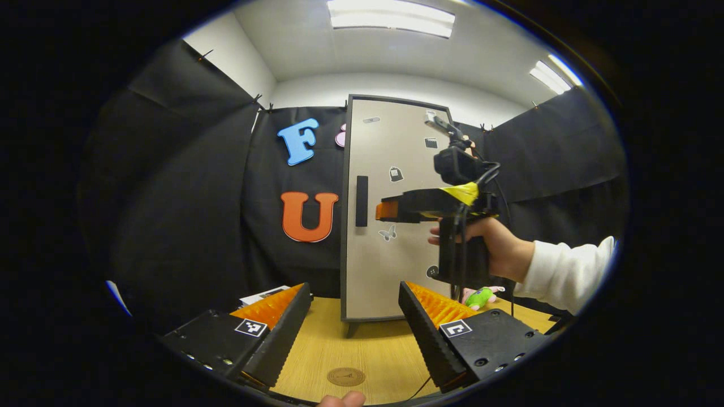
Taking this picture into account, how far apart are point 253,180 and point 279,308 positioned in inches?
38.50

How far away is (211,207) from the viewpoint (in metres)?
0.643

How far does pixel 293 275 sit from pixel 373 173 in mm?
753

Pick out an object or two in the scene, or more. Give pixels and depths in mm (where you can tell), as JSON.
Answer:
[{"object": "handle", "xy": [362, 200], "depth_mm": 465}, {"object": "table", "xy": [362, 350]}, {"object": "coaster", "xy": [345, 376]}]

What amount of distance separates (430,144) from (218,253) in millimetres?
1038

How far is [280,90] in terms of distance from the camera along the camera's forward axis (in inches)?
55.47

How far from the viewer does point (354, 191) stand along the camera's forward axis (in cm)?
47.3

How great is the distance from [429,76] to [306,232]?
212.7 centimetres

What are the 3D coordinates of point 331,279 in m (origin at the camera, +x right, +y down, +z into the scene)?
(-0.152, 0.437, 0.856)

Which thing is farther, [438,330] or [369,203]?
[369,203]

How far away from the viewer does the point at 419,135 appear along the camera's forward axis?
0.510m

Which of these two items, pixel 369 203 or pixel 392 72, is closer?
pixel 369 203

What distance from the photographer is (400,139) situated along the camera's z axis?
504 millimetres

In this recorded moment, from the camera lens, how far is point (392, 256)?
47.0 cm

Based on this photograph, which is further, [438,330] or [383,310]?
[383,310]

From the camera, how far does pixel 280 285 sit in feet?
2.856

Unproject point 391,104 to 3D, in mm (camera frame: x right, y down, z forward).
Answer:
(103, -386, 519)

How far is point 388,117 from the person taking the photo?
0.510 metres
